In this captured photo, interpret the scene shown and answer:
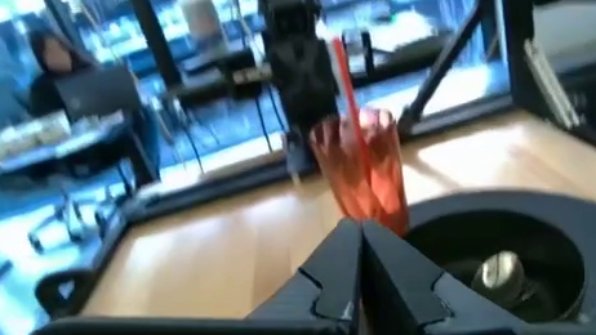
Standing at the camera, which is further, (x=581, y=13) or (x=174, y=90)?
(x=174, y=90)

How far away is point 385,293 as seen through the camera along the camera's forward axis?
0.076 m

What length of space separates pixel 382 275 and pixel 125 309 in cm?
54.6

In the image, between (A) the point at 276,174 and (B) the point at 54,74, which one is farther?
(B) the point at 54,74

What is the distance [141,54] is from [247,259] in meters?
3.012

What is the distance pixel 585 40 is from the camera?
0.747 m

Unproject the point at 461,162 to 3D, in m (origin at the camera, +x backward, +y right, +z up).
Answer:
(-0.609, 0.243, 0.007)

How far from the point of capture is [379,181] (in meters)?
0.408

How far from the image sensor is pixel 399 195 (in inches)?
16.75

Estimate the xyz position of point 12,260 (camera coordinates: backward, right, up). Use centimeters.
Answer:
(-296.7, -196.8, -64.5)

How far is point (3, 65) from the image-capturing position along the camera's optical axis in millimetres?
3136

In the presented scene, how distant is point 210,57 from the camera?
45.64 inches

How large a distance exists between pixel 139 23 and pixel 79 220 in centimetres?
256.9

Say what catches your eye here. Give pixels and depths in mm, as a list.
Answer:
- cup (364, 166): 400 mm

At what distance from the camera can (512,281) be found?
35.2cm

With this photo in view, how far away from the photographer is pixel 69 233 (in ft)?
10.081

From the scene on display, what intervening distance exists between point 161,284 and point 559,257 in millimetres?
472

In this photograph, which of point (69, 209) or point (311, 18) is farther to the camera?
point (69, 209)
